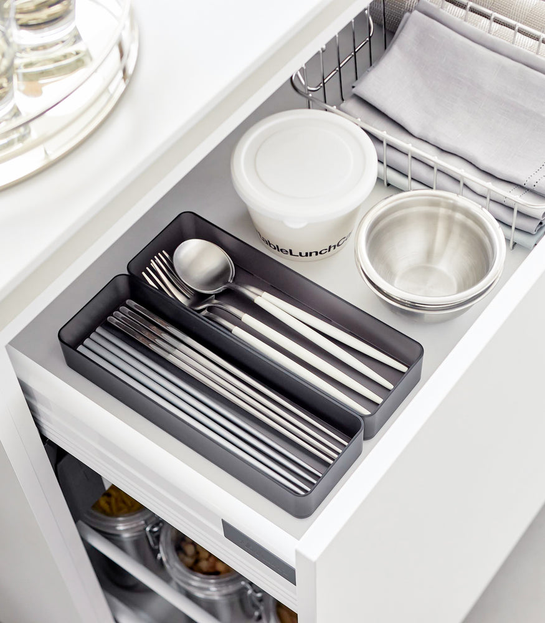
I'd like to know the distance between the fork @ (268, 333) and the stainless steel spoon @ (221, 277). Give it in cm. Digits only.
7.0
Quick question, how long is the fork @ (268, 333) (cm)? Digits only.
20.7
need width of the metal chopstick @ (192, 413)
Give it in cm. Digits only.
0.7
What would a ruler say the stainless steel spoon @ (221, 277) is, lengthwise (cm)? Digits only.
20.6
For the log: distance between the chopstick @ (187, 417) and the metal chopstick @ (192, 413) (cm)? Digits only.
0.4
